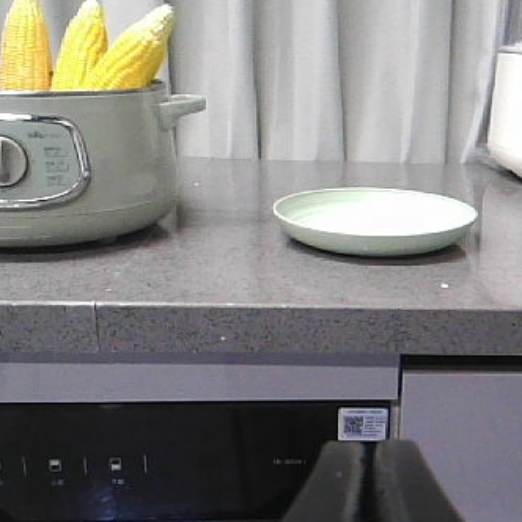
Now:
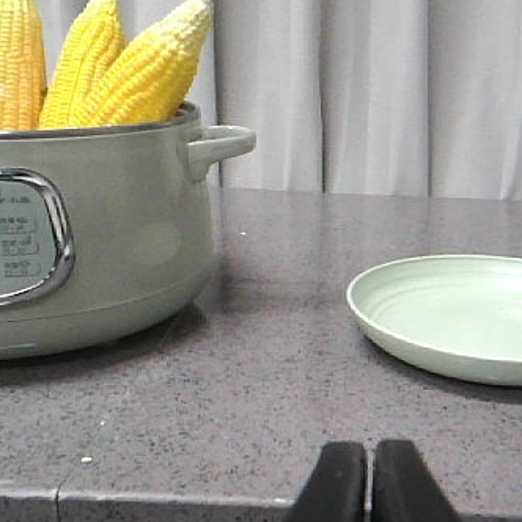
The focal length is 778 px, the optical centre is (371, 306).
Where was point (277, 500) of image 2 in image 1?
[229, 304]
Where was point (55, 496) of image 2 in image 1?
[94, 304]
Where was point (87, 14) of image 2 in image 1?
[80, 17]
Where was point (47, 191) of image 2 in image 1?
[74, 130]
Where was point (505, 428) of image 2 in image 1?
[371, 275]
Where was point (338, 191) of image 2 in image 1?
[272, 157]
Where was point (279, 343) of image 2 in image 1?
[226, 241]
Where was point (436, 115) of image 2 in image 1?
[347, 96]
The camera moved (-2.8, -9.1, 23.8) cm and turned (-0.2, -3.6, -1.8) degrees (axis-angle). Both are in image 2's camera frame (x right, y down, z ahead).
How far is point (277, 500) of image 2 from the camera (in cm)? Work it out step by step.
In image 1: (229, 304)
Lens distortion: small
Without the rotation = (229, 304) rotated by (0.2, 3.6, 1.8) degrees = (279, 298)
Parallax in y = 298 - 500 = -202 px
Pixels from centre = 298 - 306 = -8 px
Depth = (focal length · move down - pixels from centre · move ahead) / parallax = (778 · (-9.1) - (-8) · 23.8) / (-202) = (-7079.8 - (-190.4)) / (-202) = -6889.4 / (-202) = 34.1 cm
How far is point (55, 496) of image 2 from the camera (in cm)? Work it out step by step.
In image 1: (94, 304)
Lens distortion: small
Without the rotation = (94, 304) rotated by (0.2, 3.6, 1.8) degrees = (148, 294)
Parallax in y = 294 - 496 = -202 px
Pixels from centre = 294 - 306 = -12 px
Depth = (focal length · move down - pixels from centre · move ahead) / parallax = (778 · (-9.1) - (-12) · 23.8) / (-202) = (-7079.8 - (-285.6)) / (-202) = -6794.2 / (-202) = 33.6 cm
